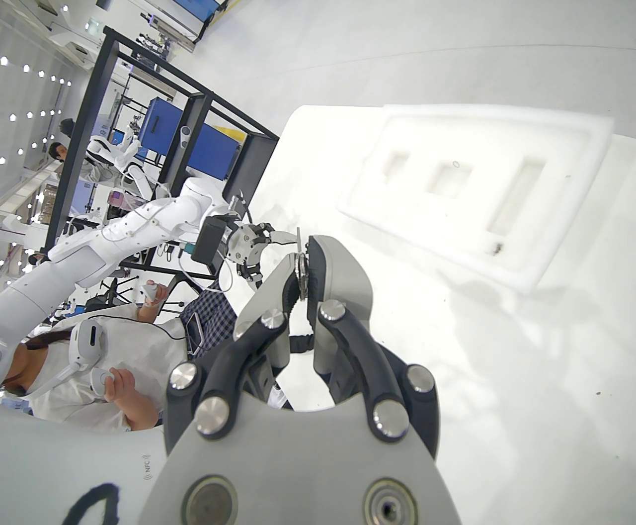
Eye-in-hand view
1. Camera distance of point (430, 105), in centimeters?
about 34.6 cm
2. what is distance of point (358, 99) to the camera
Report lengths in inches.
about 53.1 in
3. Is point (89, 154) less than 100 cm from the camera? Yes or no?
no
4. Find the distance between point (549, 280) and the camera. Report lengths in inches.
about 9.7 in
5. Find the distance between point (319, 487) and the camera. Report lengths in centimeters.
about 4.7 cm
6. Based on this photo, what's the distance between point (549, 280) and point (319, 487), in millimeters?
about 339 mm
